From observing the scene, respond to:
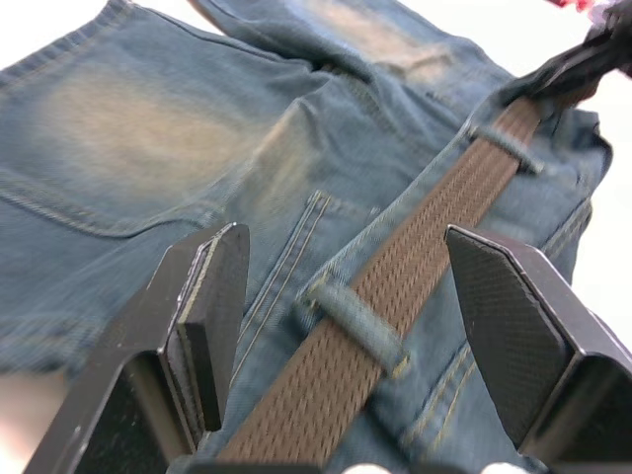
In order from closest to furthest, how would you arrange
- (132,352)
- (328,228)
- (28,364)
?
(132,352) < (28,364) < (328,228)

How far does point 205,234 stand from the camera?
8.2cm

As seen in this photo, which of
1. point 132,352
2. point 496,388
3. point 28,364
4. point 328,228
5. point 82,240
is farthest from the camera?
point 328,228

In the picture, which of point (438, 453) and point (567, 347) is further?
point (438, 453)

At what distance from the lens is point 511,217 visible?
23.6 cm

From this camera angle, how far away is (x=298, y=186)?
0.235 meters

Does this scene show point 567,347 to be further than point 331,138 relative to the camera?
No

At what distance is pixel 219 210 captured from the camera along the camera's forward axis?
208mm

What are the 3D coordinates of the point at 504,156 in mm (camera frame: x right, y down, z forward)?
(129, -54, 260)

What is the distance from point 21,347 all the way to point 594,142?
42.6 centimetres

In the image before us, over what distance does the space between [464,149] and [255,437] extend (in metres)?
0.221

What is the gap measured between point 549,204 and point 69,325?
10.62 inches

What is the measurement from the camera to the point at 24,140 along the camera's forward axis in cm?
20.3

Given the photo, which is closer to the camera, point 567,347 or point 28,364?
point 567,347

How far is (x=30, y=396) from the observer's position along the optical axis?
140mm

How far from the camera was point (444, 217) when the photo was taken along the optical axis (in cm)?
21.6

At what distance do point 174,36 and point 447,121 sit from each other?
0.220 meters

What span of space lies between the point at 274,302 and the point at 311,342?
33 millimetres

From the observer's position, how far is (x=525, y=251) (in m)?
0.077

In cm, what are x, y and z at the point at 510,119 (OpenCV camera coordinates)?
(16.1, -9.5, 31.4)

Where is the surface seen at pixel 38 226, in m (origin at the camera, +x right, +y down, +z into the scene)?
(-0.124, -0.004, 0.175)

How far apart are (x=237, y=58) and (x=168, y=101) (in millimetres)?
73

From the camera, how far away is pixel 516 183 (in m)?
0.254
